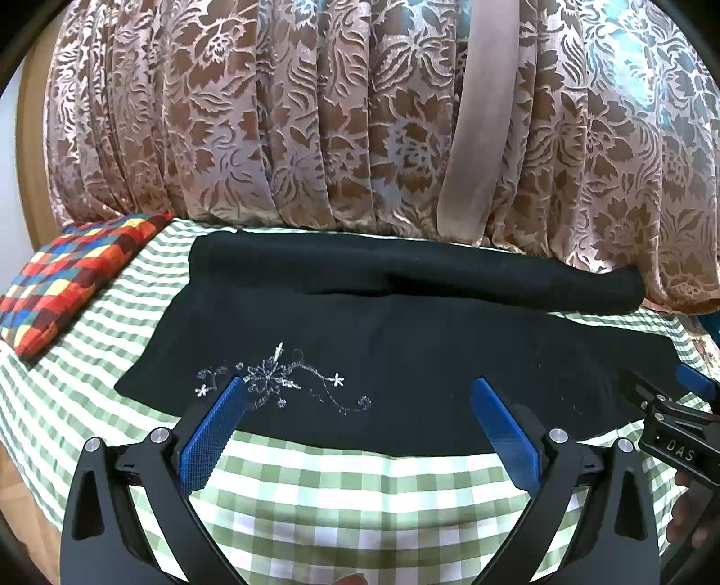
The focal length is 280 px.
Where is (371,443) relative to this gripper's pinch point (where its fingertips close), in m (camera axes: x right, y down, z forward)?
(0.008, 0.072, 0.058)

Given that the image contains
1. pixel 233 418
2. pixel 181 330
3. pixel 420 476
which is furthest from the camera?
pixel 181 330

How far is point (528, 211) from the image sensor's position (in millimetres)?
451

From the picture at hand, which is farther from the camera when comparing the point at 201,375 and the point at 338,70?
the point at 338,70

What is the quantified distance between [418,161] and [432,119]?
79mm

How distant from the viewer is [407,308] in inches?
12.24

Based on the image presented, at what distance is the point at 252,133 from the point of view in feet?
1.23

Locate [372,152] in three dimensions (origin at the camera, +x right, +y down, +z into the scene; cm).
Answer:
(2.0, -23.6, 39.5)

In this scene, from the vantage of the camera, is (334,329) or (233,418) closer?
(233,418)

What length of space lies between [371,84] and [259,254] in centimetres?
29.9

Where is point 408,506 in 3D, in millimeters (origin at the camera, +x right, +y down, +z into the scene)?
(33, 140, 149)

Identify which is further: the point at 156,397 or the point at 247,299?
the point at 247,299

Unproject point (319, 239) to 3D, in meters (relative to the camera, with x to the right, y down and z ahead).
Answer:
(-0.057, -0.085, 0.375)

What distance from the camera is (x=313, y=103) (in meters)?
0.34

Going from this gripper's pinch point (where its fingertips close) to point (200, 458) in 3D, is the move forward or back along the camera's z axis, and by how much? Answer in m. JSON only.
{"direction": "back", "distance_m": 0.066}

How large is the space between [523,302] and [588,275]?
221mm

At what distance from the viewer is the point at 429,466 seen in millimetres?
174

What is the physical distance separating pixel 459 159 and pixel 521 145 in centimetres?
12.1

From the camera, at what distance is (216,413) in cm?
8.1

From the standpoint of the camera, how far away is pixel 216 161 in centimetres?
40.0

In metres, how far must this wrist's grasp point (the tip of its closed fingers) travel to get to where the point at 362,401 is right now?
0.10

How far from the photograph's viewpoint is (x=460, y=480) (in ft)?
0.54

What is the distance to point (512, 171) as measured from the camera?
393mm

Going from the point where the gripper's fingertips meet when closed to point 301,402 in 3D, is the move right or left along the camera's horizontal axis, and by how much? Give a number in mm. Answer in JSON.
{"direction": "left", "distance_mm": 47}

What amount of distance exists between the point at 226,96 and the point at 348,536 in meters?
0.56

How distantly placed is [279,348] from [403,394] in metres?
0.12

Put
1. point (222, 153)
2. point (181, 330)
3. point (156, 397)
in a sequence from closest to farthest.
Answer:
point (156, 397)
point (181, 330)
point (222, 153)
